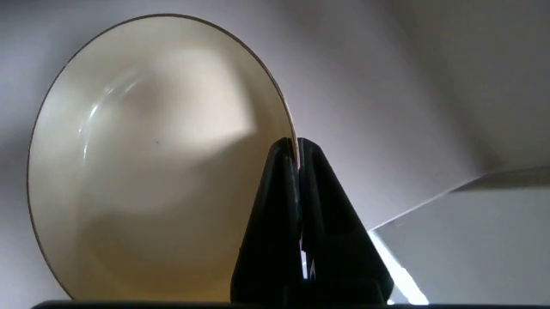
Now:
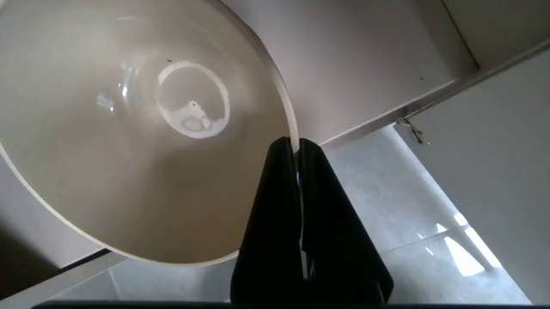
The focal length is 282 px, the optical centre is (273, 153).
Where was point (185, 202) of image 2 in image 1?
out of view
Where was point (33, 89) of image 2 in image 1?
out of view
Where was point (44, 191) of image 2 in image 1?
out of view
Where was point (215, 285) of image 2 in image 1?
out of view
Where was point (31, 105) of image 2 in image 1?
out of view
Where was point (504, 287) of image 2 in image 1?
out of view
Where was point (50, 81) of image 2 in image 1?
out of view
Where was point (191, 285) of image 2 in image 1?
out of view
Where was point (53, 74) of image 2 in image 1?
out of view
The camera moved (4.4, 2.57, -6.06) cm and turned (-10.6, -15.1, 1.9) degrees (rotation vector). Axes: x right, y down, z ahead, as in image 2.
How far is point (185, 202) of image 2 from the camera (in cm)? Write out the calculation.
Same point in image 1: out of view, so can't triangulate
Estimated depth ~ 18.5 cm
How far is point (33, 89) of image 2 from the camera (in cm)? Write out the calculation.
Same point in image 1: out of view, so can't triangulate
Estimated depth ~ 14.8 cm
